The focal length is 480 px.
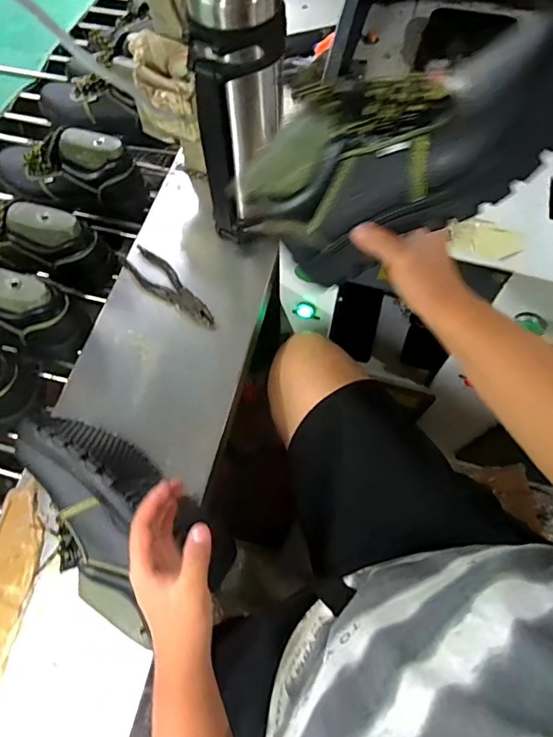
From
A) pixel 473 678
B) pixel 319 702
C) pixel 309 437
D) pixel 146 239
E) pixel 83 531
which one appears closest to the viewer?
pixel 473 678

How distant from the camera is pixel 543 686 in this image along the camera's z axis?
23.5 centimetres

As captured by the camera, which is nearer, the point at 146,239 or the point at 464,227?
the point at 464,227

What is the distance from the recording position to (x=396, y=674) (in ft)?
1.064

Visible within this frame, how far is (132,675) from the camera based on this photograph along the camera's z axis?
1.876 feet

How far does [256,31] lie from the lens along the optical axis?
494 mm

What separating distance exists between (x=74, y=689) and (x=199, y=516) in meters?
0.220

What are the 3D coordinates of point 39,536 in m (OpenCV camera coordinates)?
(-0.295, 0.205, 0.614)

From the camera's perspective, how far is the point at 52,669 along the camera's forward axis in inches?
22.59

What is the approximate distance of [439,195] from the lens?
1.181 feet

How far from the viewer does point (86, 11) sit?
118.6 cm

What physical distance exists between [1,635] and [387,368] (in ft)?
2.434

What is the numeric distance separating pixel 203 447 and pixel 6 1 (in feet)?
4.718

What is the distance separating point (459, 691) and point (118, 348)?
0.585 m

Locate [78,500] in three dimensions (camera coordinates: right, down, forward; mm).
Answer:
(-221, 144, 549)

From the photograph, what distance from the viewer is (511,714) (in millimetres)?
238

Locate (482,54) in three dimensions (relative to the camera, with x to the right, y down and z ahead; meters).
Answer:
(0.154, -0.236, 0.341)

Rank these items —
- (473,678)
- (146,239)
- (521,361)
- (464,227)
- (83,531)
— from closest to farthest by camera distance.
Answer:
(473,678) → (521,361) → (83,531) → (464,227) → (146,239)

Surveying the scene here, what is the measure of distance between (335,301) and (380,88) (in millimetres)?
456

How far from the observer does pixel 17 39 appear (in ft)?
3.855

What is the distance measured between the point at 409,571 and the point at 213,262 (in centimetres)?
54.3

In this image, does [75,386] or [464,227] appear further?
[75,386]
